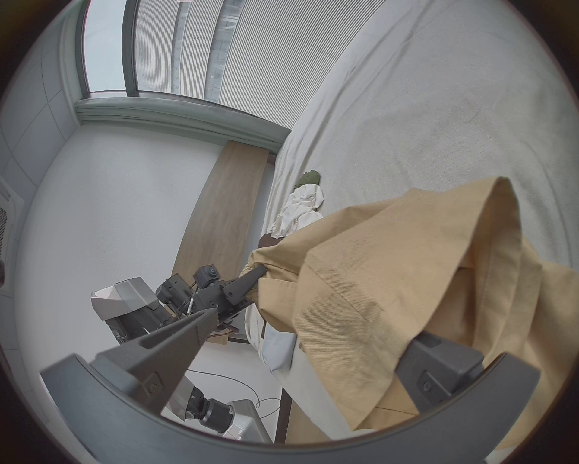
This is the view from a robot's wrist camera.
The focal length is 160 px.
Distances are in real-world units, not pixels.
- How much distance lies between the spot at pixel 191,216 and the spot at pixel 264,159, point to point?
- 760 mm.
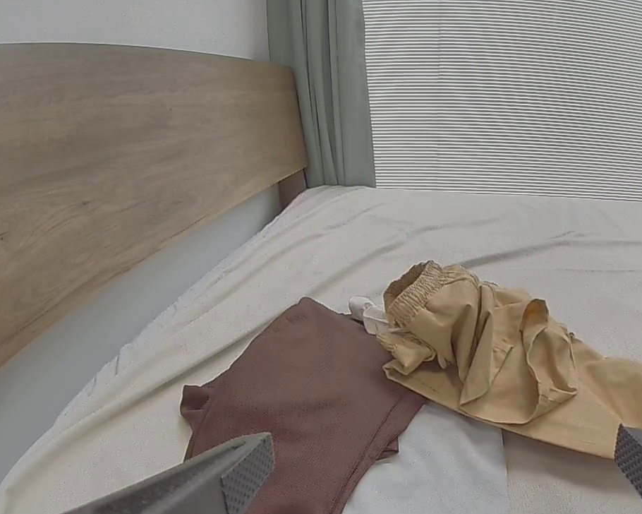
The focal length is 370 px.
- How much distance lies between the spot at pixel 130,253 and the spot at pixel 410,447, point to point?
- 574 mm.
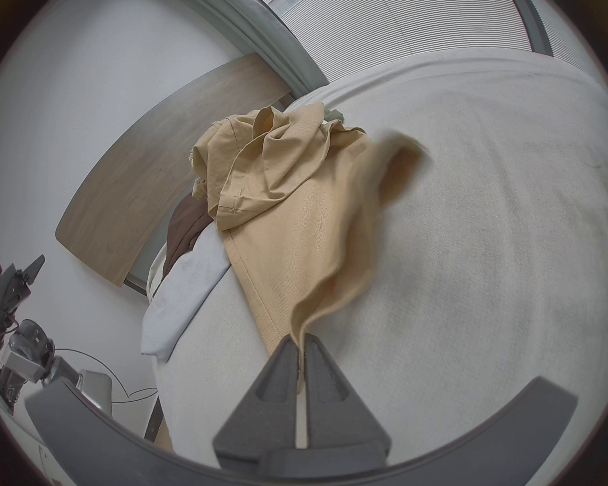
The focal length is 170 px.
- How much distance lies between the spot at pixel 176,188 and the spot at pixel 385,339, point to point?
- 856 mm.
